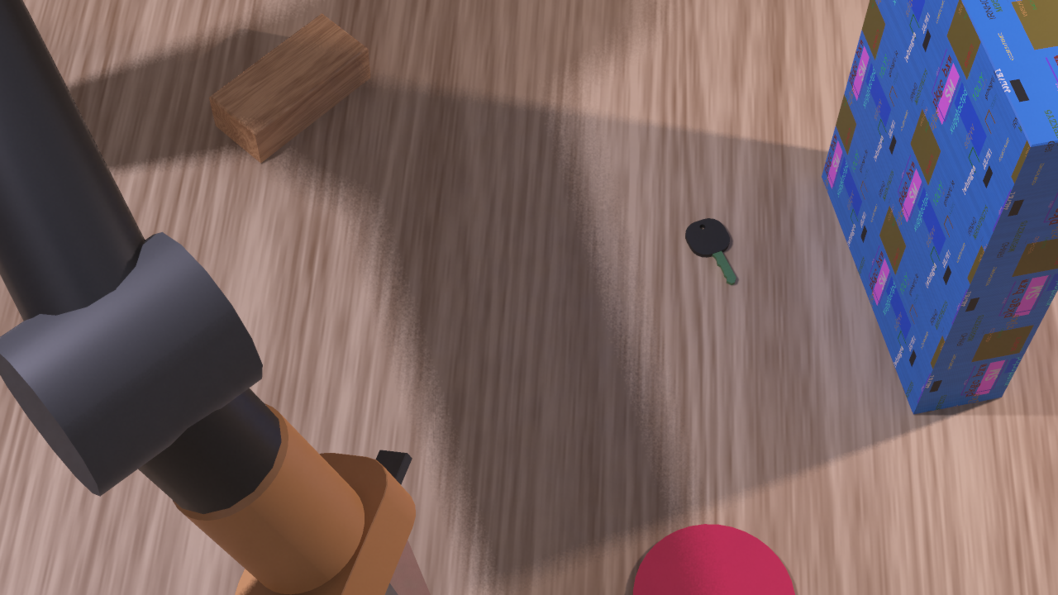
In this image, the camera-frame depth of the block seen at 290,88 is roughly 117 centimetres.
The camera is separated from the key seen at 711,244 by 114 centimetres.
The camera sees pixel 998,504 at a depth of 105 centimetres.
